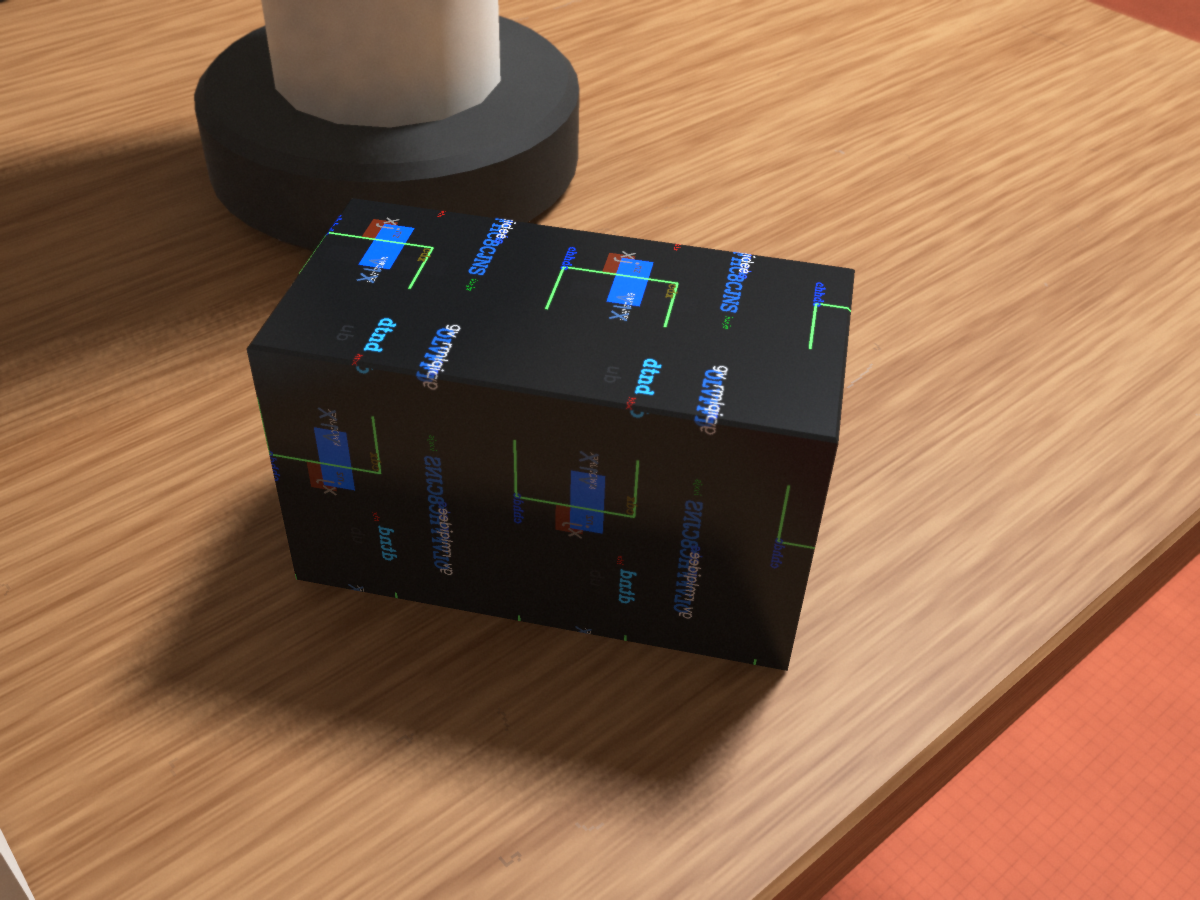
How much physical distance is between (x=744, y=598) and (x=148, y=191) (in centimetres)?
27.7

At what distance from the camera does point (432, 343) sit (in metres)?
0.246

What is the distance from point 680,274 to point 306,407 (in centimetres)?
8.6

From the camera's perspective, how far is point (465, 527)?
0.875 ft

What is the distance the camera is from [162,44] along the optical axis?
1.667 feet

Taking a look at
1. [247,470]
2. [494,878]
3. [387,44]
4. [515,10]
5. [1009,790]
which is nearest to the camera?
[494,878]

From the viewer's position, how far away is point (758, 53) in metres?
0.519

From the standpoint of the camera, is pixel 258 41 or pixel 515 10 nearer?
pixel 258 41

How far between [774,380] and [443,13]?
0.650 feet

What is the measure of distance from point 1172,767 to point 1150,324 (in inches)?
28.47

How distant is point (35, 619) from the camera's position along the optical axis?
0.925ft

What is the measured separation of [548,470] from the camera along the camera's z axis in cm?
24.9

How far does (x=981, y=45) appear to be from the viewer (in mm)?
532

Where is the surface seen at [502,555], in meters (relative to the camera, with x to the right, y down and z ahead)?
(-0.022, 0.024, 0.270)

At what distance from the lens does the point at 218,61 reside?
42.1 centimetres

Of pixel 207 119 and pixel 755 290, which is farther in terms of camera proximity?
pixel 207 119

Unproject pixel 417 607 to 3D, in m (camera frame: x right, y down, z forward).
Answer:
(-0.044, 0.038, 0.288)

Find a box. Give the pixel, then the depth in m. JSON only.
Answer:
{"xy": [557, 425], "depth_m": 0.240}
